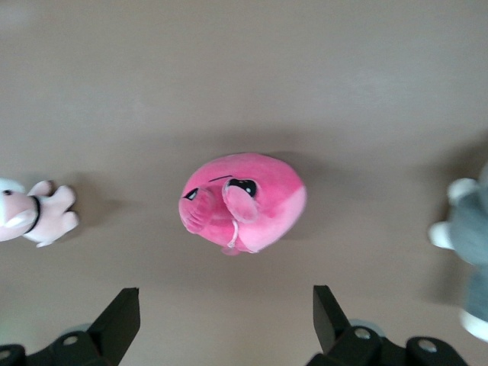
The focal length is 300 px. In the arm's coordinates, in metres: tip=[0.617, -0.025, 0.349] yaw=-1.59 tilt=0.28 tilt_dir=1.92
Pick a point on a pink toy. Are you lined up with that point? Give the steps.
Pink toy: at (242, 200)
Going straight down, the gripper lands at: (282, 192)
Gap right in the image ~ -0.036 m
Gap up in the image ~ 0.005 m, after correcting for the viewing angle (in raw pixels, the point is below the landing spot)
Image right, in the arm's axes = (cos(yaw), sin(yaw)) = (cos(-1.59), sin(-1.59)) = (-0.019, -1.000)
Image up, in the arm's axes = (-sin(yaw), cos(yaw)) = (1.000, -0.019)
Move = gap right * image right + gap up * image up = -0.036 * (-0.019, -1.000) + 0.005 * (1.000, -0.019) = (0.006, 0.036) m
New position = tip + move = (0.617, -0.025) + (0.006, 0.036) = (0.623, 0.011) m
Length of the move = sqrt(0.006**2 + 0.036**2) = 0.036 m
Lined up (within 0.02 m)? 0.036 >= 0.02, so no
